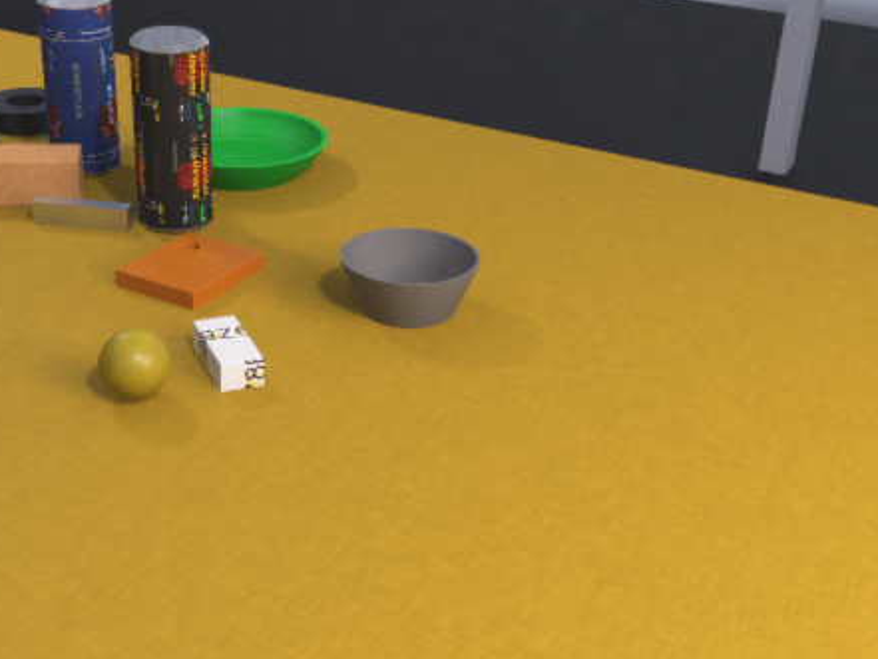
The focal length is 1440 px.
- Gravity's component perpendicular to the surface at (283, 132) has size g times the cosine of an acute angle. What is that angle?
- around 49 deg
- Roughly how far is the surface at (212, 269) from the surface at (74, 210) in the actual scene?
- around 13.9 cm
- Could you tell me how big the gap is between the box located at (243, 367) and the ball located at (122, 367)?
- around 2.7 cm
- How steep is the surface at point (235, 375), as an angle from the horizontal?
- around 89 deg
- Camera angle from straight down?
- around 63 deg
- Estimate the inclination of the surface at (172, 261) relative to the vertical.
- around 90 deg
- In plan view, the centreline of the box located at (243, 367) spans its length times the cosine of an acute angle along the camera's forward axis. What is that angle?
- around 26 deg
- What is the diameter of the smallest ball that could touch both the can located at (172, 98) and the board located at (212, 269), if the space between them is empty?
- around 2.0 cm
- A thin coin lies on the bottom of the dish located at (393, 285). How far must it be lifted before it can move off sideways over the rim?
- around 3.2 cm
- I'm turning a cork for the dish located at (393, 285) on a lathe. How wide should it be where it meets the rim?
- around 8.3 cm
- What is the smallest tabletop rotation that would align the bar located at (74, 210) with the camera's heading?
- around 85 deg
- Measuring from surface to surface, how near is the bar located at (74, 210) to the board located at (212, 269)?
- around 5.0 cm
